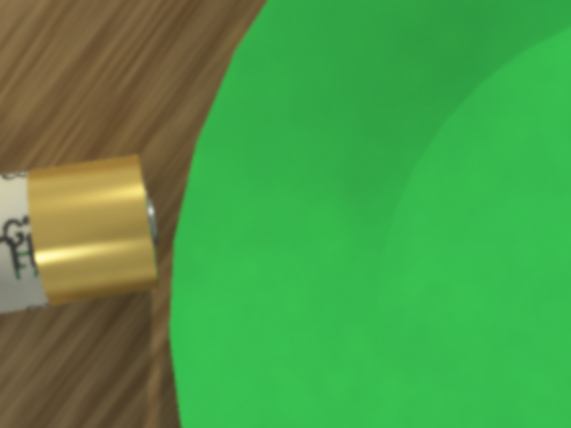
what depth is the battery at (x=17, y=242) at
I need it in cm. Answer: 18.2 centimetres.
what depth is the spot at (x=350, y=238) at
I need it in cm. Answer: 22.2 centimetres.
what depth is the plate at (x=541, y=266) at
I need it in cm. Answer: 23.6 centimetres.
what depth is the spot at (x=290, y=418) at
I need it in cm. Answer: 21.7 centimetres.
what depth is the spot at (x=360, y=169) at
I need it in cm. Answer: 22.1 centimetres.
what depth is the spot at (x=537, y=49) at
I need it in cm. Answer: 23.1 centimetres.
